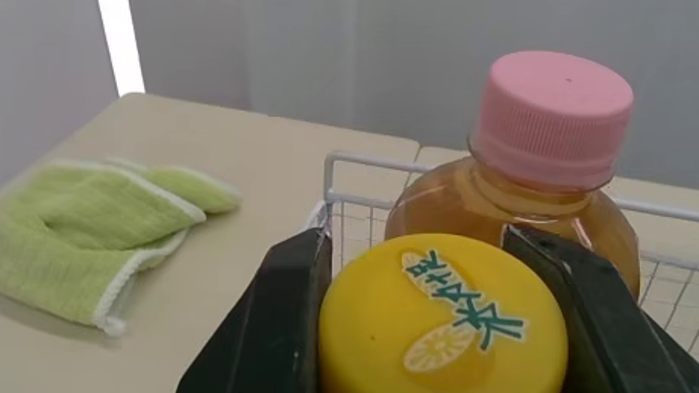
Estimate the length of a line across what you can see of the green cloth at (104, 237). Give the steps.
Physical size ≈ 13.4 cm
Edges: (74, 322), (130, 168)
Size in pixels = √((130 - 74)² + (322 - 168)²) = 164 px
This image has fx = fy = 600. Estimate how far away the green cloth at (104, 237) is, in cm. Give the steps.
Distance = focal length · physical size / size in pixels = 600 · 13.4 / 164 = 49.0 cm
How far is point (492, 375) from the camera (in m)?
0.06
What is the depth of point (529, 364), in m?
0.07
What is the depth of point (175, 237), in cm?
50.1
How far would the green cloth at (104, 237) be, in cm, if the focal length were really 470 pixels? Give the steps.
Distance = focal length · physical size / size in pixels = 470 · 13.4 / 164 = 38.4 cm
